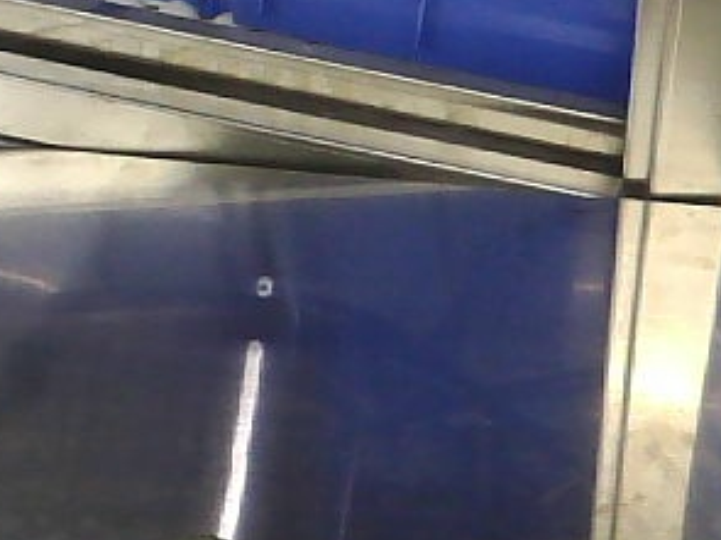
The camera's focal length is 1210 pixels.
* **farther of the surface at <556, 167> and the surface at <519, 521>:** The surface at <556, 167>
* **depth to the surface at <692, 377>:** 53.2 cm
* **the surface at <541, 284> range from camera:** 60.8 cm
